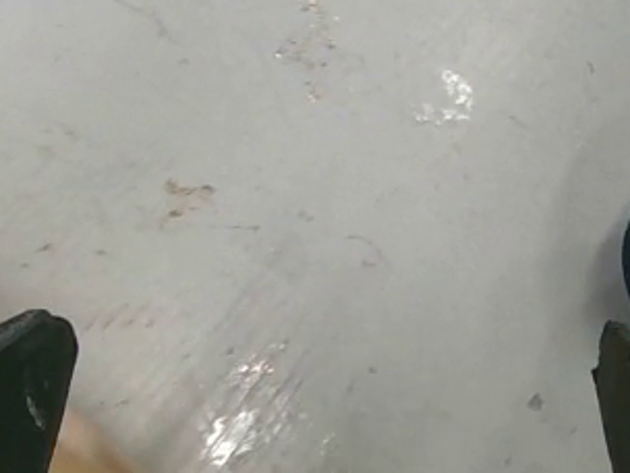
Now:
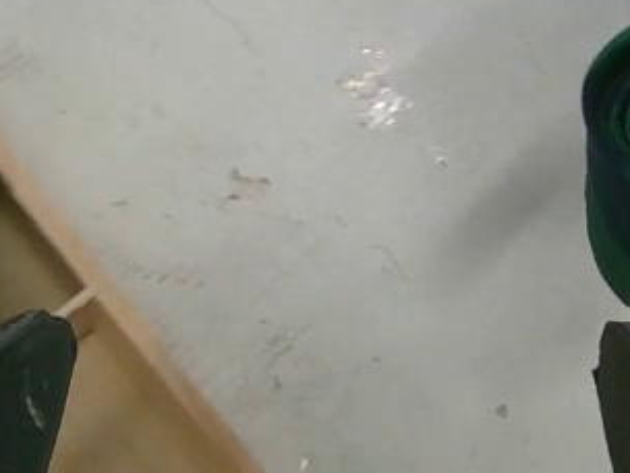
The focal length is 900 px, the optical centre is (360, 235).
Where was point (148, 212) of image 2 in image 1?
[78, 252]
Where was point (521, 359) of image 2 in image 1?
[548, 338]
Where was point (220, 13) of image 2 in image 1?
[128, 5]
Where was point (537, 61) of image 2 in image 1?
out of view
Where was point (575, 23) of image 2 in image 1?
out of view
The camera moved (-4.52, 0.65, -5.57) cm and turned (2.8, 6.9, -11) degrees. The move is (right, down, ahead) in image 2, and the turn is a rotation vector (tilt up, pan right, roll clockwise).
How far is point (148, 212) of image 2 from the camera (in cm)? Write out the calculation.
In image 1: (78, 252)
Lens distortion: small
Corrected for the turn = (78, 252) rotated by (-2.8, -6.9, 11) degrees = (-48, 230)
Shift in x = -48 − 148 = -196 px
Pixels from centre = -48 − 360 = -408 px
Depth = (focal length × move right − pixels from centre × move ahead) / shift = (900 × (-4.52) − (-408) × (-5.57)) / (-196) = (-4068 − 2272.56) / (-196) = -6340.56 / (-196) = 32.3 cm
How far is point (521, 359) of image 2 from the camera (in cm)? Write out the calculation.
In image 1: (548, 338)
Lens distortion: small
Corrected for the turn = (548, 338) rotated by (-2.8, -6.9, 11) degrees = (412, 404)
Shift in x = 412 − 521 = -109 px
Pixels from centre = 412 − 360 = 52 px
Depth = (focal length × move right − pixels from centre × move ahead) / shift = (900 × (-4.52) − 52 × (-5.57)) / (-109) = (-4068 − (-289.64)) / (-109) = -3778.36 / (-109) = 34.7 cm
